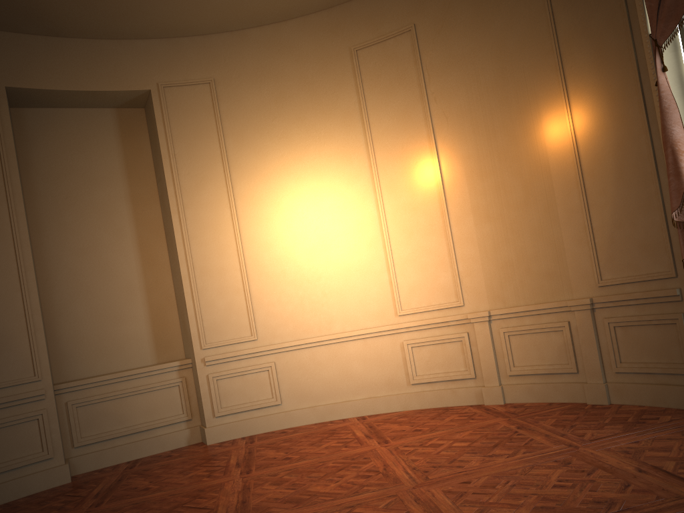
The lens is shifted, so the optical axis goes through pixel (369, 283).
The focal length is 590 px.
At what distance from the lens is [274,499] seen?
389cm

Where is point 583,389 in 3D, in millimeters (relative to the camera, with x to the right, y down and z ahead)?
(1826, 897, 5051)

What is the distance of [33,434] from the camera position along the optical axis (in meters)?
5.31

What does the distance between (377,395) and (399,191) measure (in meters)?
2.12

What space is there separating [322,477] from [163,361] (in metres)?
3.02

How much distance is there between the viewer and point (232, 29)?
6.31 metres

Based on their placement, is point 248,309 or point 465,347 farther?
point 248,309

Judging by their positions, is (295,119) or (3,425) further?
(295,119)

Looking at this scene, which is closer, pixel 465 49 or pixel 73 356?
pixel 465 49

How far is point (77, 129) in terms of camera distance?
6296mm

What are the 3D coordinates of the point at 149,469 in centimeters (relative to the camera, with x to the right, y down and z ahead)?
(-201, 169, 541)

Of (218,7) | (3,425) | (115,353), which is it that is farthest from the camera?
(115,353)

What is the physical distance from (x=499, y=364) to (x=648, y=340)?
1.44 meters

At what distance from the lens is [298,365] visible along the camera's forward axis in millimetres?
6251

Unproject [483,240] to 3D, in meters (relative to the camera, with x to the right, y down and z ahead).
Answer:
(1.08, -0.41, 5.60)

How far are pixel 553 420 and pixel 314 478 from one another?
1.92m

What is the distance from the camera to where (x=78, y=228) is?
6198 mm

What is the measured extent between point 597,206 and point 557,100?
96cm

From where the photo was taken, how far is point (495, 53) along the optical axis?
536 centimetres

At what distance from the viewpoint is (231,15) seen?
6019 millimetres

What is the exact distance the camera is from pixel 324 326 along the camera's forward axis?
6247 mm

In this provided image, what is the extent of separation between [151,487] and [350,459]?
1624 millimetres

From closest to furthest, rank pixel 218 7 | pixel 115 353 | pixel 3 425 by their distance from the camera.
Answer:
pixel 3 425, pixel 218 7, pixel 115 353
